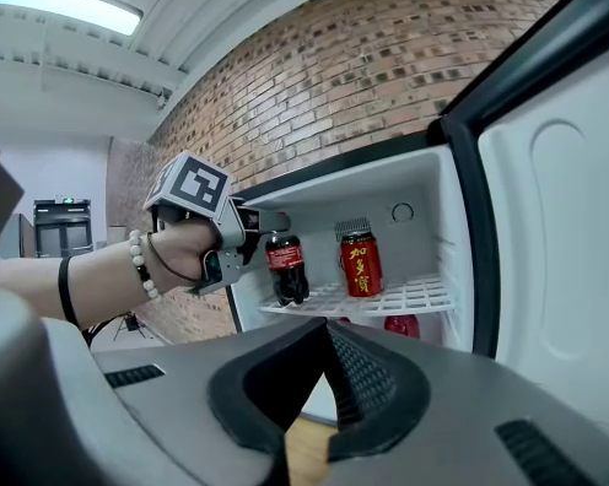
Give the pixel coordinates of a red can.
(362, 264)
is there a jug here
no
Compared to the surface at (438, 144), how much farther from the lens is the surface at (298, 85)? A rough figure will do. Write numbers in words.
fifty-one centimetres
